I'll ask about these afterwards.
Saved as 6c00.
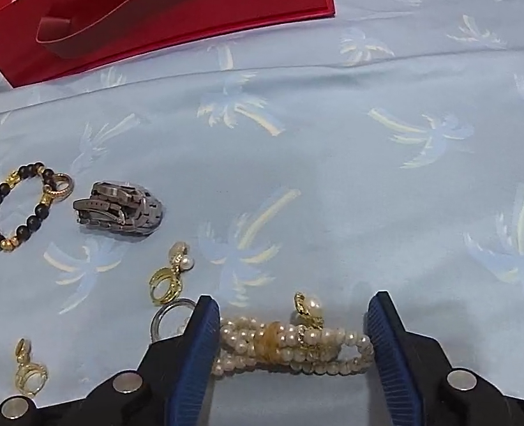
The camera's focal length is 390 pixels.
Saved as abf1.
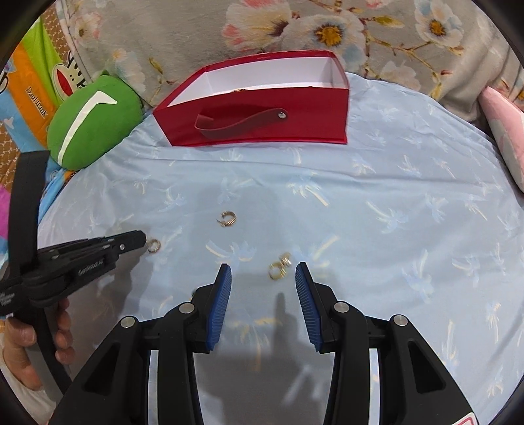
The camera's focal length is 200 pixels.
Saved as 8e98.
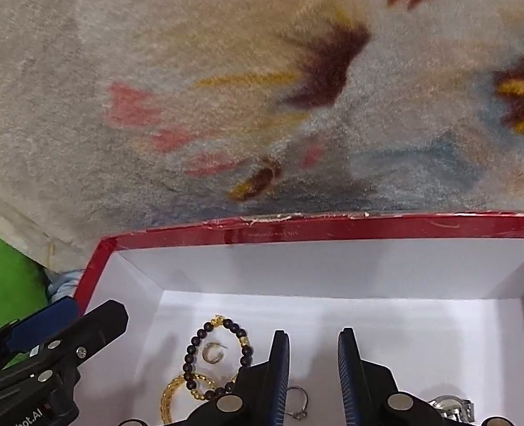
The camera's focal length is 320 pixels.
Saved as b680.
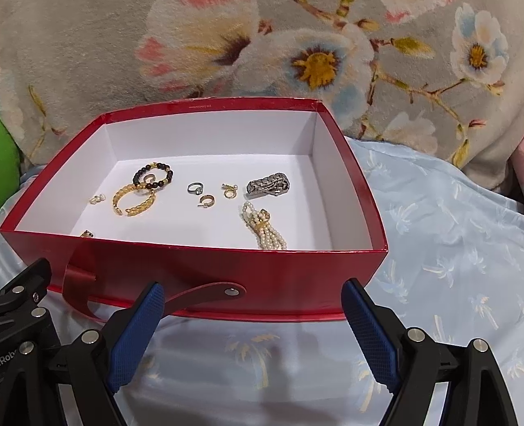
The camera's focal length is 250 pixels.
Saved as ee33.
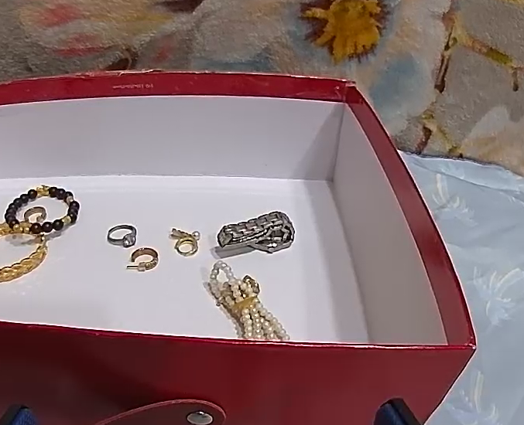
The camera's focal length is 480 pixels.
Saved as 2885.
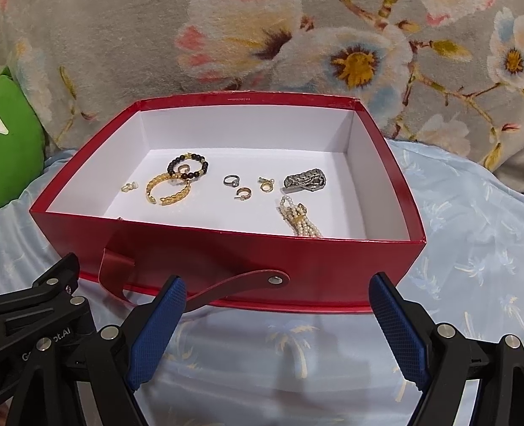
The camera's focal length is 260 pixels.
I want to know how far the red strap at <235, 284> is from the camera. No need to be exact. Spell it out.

seventeen centimetres

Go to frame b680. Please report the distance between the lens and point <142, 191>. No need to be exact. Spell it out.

thirty-one centimetres

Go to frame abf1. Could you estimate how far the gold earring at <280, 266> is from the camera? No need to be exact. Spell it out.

eighteen centimetres

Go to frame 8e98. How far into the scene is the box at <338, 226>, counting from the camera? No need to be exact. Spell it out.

sixteen centimetres

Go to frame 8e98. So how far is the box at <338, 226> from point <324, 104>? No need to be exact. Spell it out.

seven centimetres

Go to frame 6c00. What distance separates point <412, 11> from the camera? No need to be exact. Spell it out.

twenty-six centimetres

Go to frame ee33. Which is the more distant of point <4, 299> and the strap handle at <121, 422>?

point <4, 299>

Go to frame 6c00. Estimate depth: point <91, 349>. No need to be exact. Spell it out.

fourteen centimetres

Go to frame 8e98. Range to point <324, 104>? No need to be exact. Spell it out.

sixteen centimetres

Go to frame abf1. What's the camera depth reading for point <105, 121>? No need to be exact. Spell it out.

forty-two centimetres

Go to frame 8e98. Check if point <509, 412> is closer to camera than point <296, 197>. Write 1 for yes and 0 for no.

1

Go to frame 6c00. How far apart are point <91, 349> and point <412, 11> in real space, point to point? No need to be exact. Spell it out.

thirty centimetres

